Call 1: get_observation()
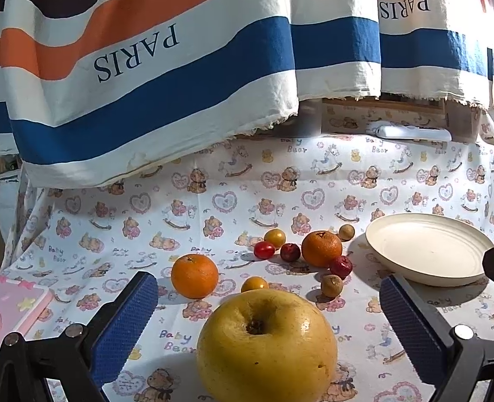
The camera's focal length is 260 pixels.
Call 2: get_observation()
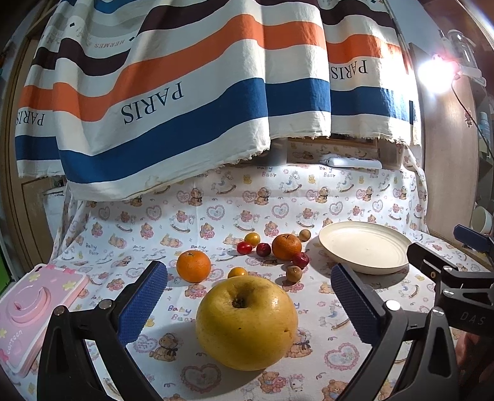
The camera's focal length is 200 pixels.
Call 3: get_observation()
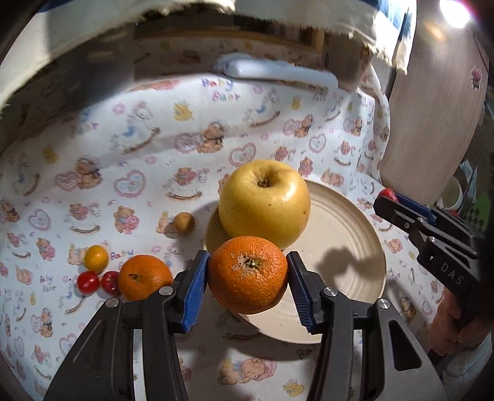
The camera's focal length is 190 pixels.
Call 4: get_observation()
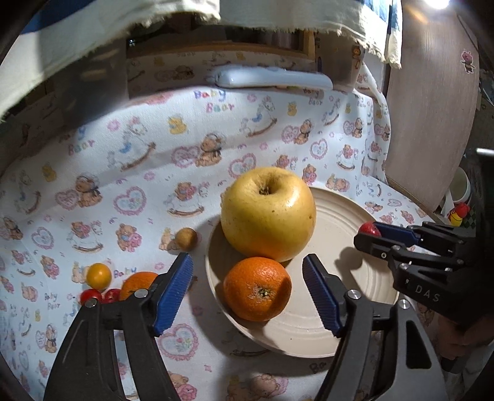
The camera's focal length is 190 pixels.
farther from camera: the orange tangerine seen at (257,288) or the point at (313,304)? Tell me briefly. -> The point at (313,304).
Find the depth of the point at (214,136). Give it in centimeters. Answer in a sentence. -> It's about 17.5 centimeters away.
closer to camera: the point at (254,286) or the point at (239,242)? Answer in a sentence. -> The point at (254,286) is nearer.
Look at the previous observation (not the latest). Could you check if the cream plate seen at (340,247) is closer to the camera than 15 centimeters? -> no
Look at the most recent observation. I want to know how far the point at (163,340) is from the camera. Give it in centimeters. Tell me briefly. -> 11.9 centimeters or so.
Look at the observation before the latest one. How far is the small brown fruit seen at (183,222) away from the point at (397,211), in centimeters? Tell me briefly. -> Around 20.1 centimeters, point to point.
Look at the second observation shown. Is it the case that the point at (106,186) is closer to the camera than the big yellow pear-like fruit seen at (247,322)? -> no
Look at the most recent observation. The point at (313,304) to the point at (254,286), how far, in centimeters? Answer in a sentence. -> That's roughly 6.9 centimeters.
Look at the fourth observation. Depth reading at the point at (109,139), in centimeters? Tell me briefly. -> 12.1 centimeters from the camera.
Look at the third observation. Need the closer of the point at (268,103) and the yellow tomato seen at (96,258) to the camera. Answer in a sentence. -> It's the yellow tomato seen at (96,258).
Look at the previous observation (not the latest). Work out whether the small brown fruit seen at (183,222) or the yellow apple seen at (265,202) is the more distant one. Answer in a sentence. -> The small brown fruit is the farther one.
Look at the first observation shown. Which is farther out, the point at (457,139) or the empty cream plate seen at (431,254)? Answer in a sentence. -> I'd go with the point at (457,139).
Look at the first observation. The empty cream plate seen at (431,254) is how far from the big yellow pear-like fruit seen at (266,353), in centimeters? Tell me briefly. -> Estimated: 29.0 centimeters.
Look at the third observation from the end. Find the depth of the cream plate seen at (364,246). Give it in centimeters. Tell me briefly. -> Around 31.6 centimeters.
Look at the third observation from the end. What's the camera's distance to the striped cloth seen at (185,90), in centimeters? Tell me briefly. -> Looks like 28.4 centimeters.
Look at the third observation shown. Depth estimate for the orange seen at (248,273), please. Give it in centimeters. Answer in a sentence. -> Its depth is about 9.3 centimeters.
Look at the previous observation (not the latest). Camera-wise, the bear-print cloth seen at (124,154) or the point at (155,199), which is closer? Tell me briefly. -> Going with the bear-print cloth seen at (124,154).
